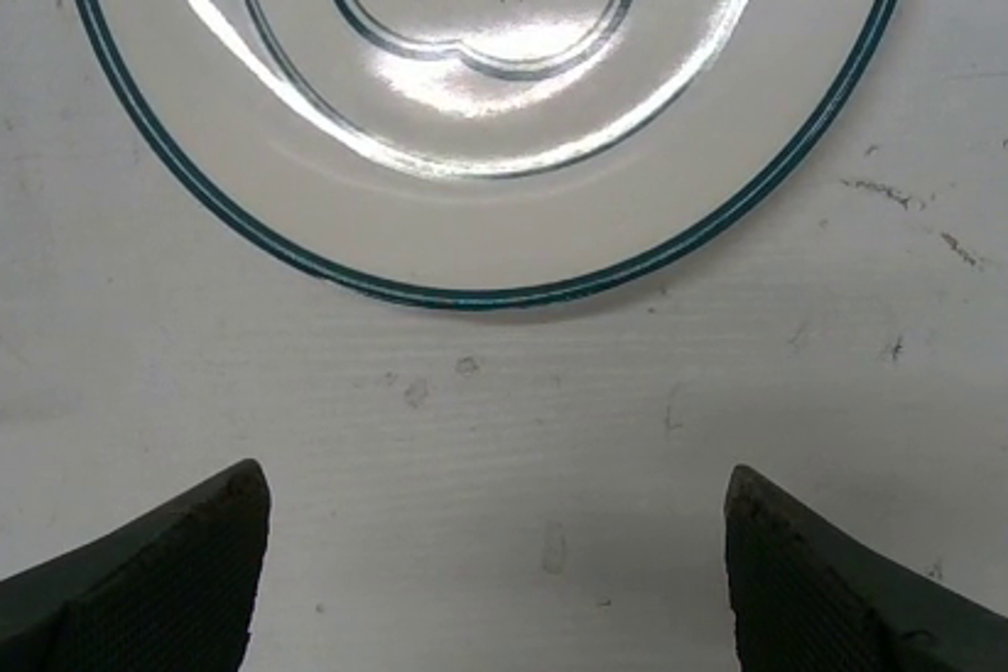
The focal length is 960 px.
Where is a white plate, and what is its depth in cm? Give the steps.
Pixel: (479, 42)
Opposite edges: (94, 42), (876, 42)
Apparent size = 876 - 94 = 782 px
Actual size ≈ 16.8 cm
Distance from the camera = focal length × actual size / apparent size = 960 × 16.8 / 782 = 20.6 cm
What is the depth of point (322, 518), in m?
0.252
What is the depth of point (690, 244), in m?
0.206
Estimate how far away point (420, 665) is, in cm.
25.9
